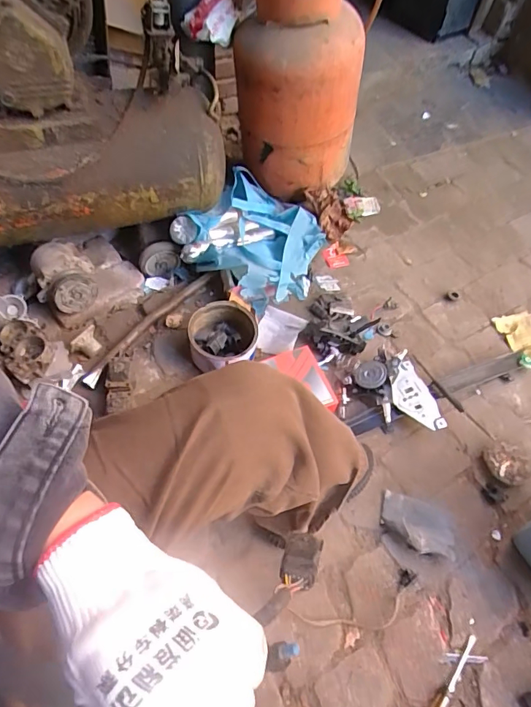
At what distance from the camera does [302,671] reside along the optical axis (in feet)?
2.465

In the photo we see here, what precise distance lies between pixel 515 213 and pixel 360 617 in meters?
1.230

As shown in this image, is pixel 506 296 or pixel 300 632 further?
pixel 506 296

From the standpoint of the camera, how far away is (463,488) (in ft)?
3.024

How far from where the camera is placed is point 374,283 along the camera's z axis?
120.6cm

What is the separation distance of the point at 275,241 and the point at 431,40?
4.520 feet

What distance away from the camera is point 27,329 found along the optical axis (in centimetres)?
93.4

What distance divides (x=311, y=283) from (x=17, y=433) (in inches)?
38.12

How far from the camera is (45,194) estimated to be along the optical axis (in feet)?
2.826

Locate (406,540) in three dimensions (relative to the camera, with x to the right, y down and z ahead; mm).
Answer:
(258, 341, 847)

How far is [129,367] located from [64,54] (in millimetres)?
577

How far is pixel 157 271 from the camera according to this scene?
3.785 feet

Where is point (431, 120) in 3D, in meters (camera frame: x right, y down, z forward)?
(0.608, -0.853, 1.633)

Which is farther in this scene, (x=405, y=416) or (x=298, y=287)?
(x=298, y=287)

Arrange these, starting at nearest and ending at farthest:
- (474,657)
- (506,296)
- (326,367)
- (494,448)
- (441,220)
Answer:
1. (474,657)
2. (494,448)
3. (326,367)
4. (506,296)
5. (441,220)

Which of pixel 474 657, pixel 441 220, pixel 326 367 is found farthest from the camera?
pixel 441 220

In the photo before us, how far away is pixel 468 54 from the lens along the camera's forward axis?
1.862 meters

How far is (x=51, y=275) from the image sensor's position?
0.976 metres

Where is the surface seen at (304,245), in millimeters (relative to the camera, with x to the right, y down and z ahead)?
(102, -287, 1181)

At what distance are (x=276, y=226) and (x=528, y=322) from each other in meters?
0.685

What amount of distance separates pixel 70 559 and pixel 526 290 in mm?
1284

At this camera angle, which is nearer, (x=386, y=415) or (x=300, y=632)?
(x=300, y=632)

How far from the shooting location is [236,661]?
0.839 feet
